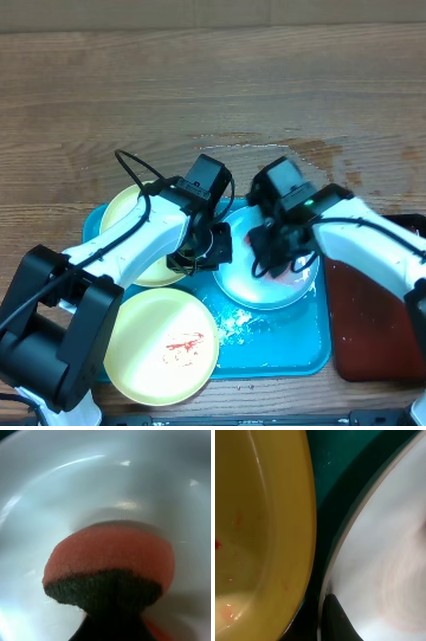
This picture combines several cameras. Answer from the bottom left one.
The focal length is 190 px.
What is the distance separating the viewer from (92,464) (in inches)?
3.62

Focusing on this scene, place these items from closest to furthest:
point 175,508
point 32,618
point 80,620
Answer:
point 80,620
point 175,508
point 32,618

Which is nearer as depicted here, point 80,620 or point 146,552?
point 80,620

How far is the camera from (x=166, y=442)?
8.0 centimetres

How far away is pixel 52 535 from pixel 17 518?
0.075 feet

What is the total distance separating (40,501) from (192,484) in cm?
7.6

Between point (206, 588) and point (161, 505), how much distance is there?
0.153 feet

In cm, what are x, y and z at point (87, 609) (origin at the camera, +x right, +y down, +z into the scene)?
(-0.7, 3.0, 7.9)

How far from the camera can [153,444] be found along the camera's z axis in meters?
0.082

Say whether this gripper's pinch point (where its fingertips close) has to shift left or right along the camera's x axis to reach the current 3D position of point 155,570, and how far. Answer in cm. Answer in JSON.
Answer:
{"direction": "right", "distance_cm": 2.0}

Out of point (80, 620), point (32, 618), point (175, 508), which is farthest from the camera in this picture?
point (32, 618)

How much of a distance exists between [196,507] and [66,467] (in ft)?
0.215

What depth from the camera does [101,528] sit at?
9.8 centimetres

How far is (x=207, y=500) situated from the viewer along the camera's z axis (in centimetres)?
8.4

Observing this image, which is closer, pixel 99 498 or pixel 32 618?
pixel 99 498

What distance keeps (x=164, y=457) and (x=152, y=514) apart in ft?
0.086

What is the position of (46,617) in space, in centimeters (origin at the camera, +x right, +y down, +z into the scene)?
(-3.6, 5.0, 11.7)

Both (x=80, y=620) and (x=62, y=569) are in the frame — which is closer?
(x=80, y=620)

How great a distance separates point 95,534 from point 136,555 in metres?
0.023

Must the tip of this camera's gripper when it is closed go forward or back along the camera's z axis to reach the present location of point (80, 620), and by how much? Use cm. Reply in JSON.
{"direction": "back", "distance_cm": 2.8}

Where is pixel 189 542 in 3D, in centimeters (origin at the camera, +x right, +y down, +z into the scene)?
(4.1, 0.4, 9.0)

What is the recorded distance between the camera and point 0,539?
11.3 cm

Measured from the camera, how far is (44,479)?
99mm

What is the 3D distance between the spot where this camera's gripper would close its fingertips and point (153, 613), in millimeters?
23

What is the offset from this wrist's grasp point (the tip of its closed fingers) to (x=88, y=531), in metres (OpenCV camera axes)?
(-0.012, -0.036, 0.004)

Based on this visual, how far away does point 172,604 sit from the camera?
0.096m

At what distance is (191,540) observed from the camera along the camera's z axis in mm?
89
